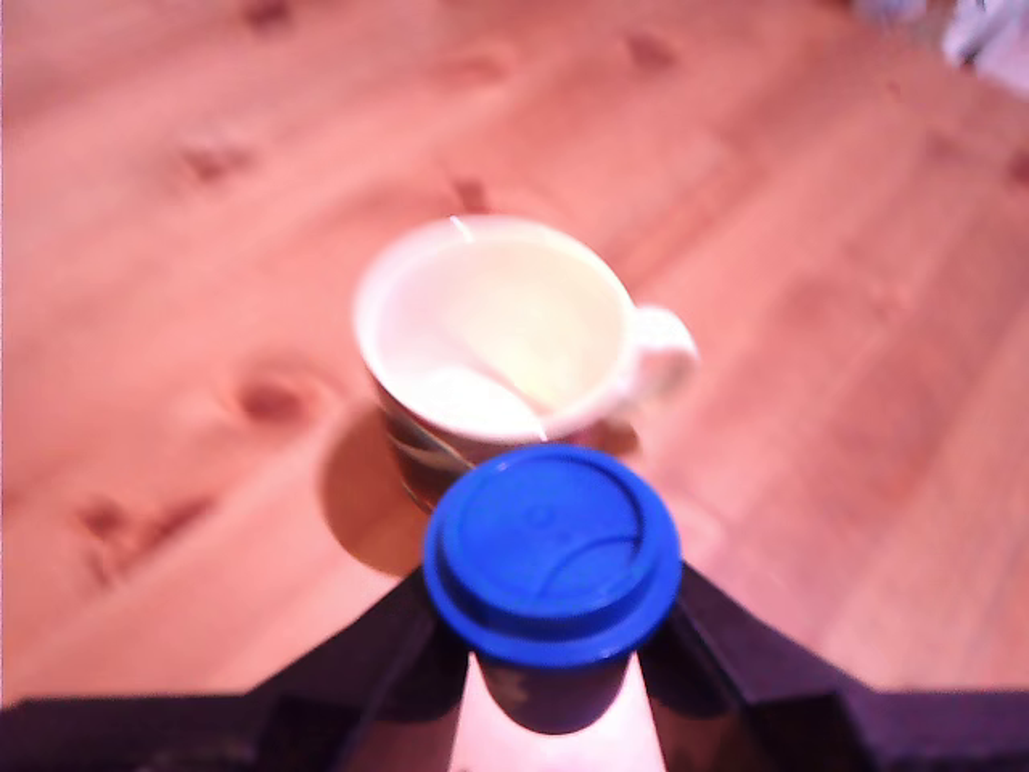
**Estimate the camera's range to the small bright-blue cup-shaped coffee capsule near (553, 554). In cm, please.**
about 9.3cm

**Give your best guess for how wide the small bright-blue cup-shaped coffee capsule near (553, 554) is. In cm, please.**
about 3.4cm

